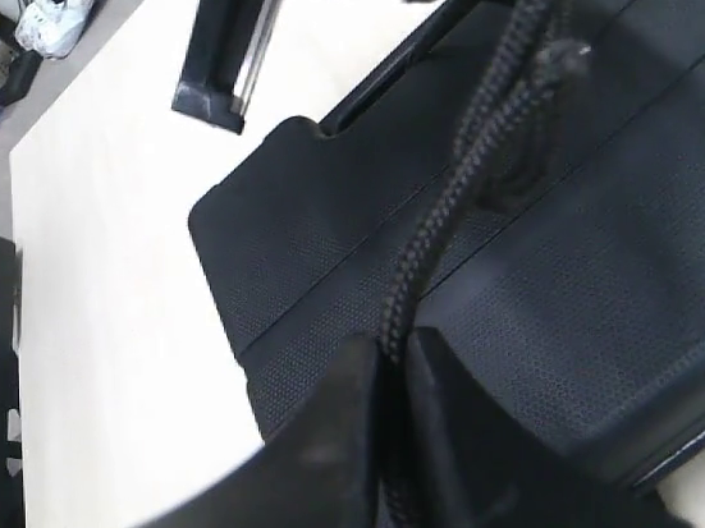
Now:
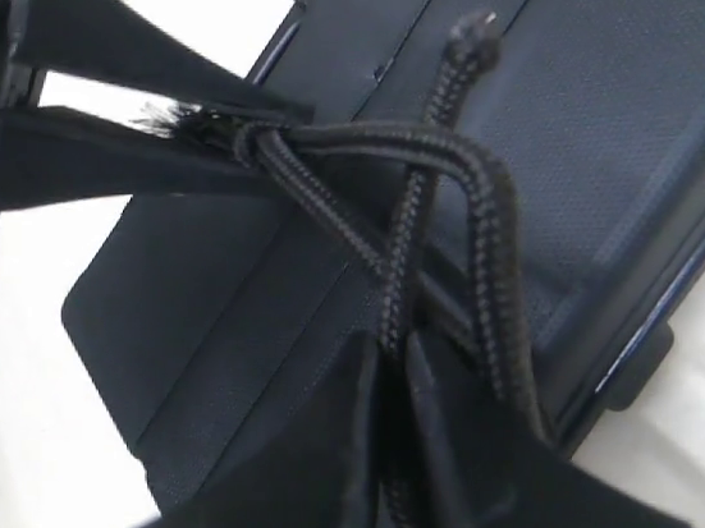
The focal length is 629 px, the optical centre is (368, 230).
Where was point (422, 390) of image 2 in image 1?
on the gripper
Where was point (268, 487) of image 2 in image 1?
on the gripper
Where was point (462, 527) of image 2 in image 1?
on the gripper
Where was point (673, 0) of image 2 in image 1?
out of view
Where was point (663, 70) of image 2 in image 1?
out of view
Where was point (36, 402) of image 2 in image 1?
[129, 307]
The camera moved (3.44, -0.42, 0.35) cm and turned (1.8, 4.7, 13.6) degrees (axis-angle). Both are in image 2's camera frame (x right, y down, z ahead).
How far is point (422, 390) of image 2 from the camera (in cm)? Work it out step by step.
Same point in image 1: it moves with the camera, so can't triangulate
Estimated depth ≈ 9.2 cm
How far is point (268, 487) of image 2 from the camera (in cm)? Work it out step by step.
Same point in image 1: it moves with the camera, so can't triangulate
Estimated depth ≈ 6.6 cm
